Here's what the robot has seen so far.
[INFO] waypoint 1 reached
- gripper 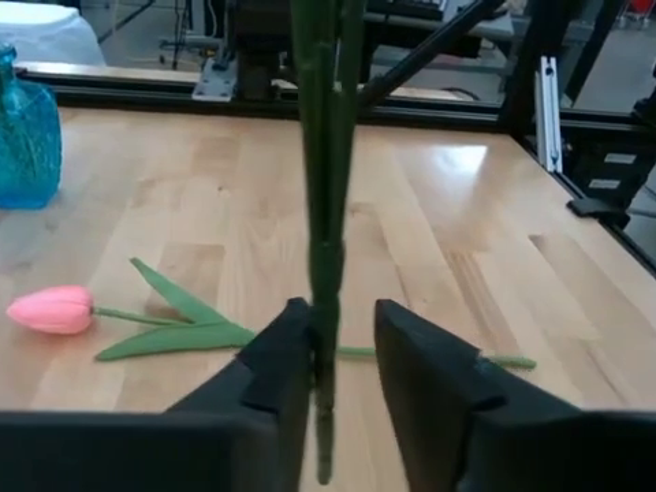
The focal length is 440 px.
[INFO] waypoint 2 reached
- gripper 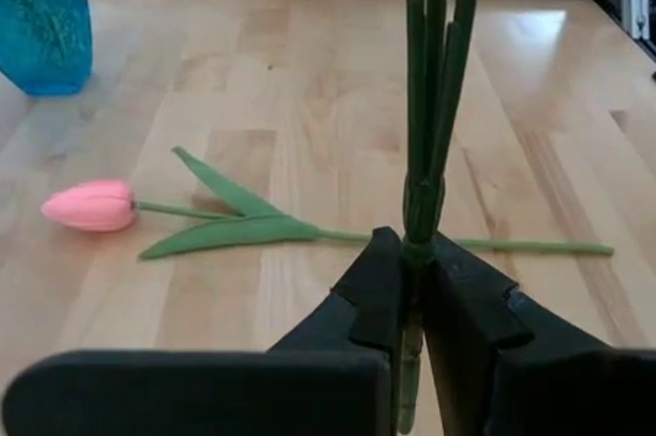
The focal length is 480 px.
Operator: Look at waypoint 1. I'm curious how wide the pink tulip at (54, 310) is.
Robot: 2.8 centimetres
